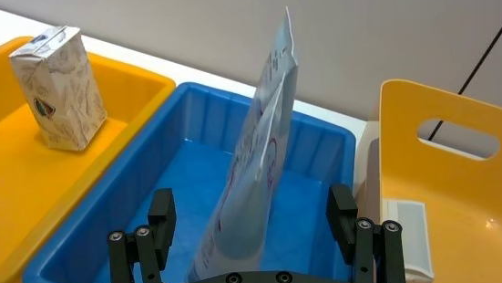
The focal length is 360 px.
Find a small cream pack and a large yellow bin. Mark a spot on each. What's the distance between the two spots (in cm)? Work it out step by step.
Small cream pack: at (52, 70), depth ~ 28.6 cm
Large yellow bin: at (12, 187), depth ~ 30.8 cm
Offset across the image ~ 10.7 cm
Depth offset = 30.8 - 28.6 = 2.2 cm
Distance = sqrt(offset across the image**2 + depth offset**2) = sqrt(10.7**2 + 2.2**2) = 10.9 cm
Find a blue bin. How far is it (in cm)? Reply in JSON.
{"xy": [181, 151], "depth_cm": 37.7}
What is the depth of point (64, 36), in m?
0.305
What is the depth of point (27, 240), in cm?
20.0
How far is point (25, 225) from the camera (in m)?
0.285
